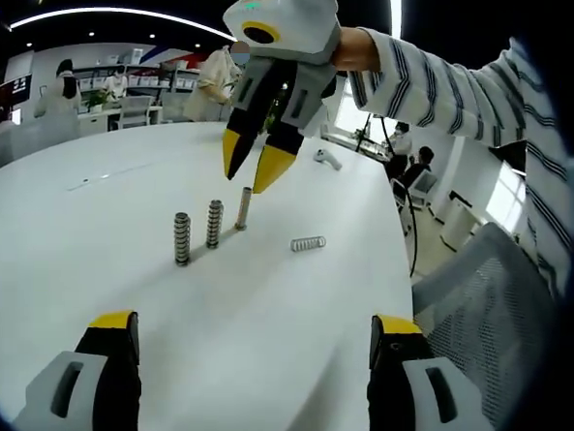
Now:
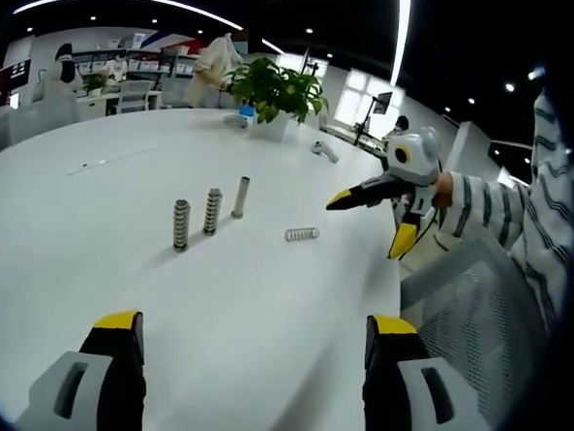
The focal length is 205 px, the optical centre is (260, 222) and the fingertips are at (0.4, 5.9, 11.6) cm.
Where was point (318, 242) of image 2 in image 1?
[325, 251]
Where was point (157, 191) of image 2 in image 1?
[157, 205]
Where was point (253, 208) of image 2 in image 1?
[256, 219]
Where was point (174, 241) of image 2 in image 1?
[176, 256]
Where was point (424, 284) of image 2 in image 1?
[435, 287]
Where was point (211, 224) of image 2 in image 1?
[213, 237]
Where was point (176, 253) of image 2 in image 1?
[178, 267]
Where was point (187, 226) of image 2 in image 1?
[188, 239]
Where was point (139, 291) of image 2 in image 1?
[138, 301]
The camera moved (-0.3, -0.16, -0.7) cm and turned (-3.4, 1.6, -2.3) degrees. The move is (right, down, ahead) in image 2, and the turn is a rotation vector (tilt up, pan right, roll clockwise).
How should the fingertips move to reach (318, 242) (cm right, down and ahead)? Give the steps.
Same point in image 1: (325, 251)
Lens distortion: small
Corrected for the turn = (325, 251) rotated by (3.4, -1.6, 2.3) degrees = (317, 241)
Disparity in x = 317 − 318 = -1 px, too small to triangulate
Depth by eye ≈ 28.8 cm
Right of the camera ≈ 8.5 cm
Down from the camera ≈ 2.9 cm
Offset = (right, down, depth) − fingertips = (8.5, 2.9, 28.8) − (0.4, 5.9, 11.6) = (8.1, -3.0, 17.2) cm
Would closing now pinch that exact spot? no
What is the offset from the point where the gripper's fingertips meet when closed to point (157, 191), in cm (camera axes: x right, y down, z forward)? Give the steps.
Same point in image 1: (157, 205)
Lens distortion: small
Corrected for the turn = (157, 205) rotated by (3.4, -1.6, 2.3) degrees = (150, 188)
Disparity in x = 150 − 157 = -7 px, too small to triangulate
Depth by eye ≈ 28.7 cm
Right of the camera ≈ -16.0 cm
Down from the camera ≈ -4.9 cm
Offset = (right, down, depth) − fingertips = (-16.0, -4.9, 28.7) − (0.4, 5.9, 11.6) = (-16.4, -10.8, 17.1) cm
Would closing now pinch that exact spot? no
